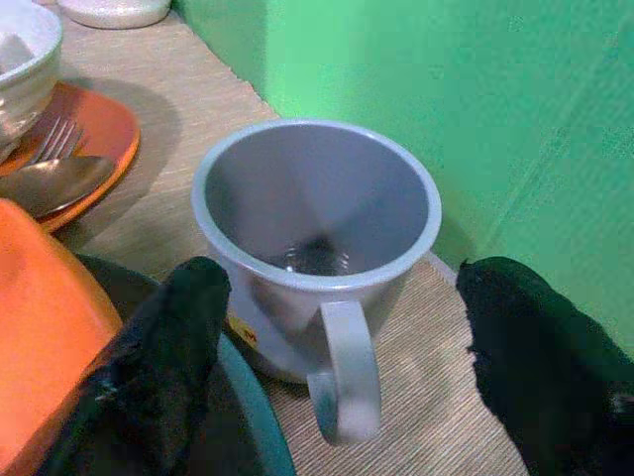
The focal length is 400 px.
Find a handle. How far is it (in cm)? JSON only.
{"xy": [344, 391], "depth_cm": 10.9}
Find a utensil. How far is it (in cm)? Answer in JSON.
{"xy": [45, 187], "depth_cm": 21.7}
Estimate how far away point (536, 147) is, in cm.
17.0
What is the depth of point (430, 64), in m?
0.201
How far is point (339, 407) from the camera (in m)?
0.110
